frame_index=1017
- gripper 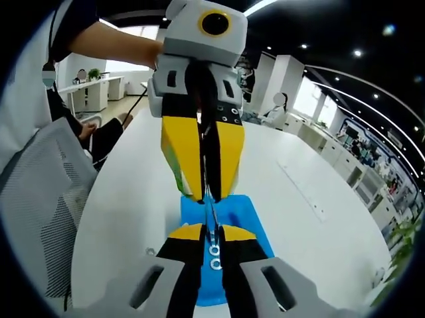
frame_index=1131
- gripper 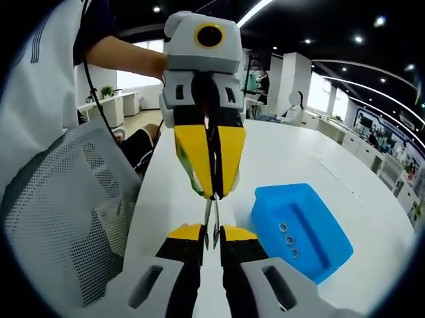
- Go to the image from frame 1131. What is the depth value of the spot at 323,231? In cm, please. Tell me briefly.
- 15.9 centimetres from the camera.
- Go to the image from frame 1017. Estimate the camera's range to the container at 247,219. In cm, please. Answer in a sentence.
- The depth is 22.9 centimetres.
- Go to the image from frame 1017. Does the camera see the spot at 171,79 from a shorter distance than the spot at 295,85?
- Yep.
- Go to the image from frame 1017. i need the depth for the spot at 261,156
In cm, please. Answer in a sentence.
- It's about 51.9 centimetres away.
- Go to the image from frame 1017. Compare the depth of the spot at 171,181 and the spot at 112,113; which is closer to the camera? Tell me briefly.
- The spot at 171,181, it seems.
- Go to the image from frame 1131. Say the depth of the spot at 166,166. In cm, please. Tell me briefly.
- Looks like 32.1 centimetres.
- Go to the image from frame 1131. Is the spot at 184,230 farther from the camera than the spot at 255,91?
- Nope.
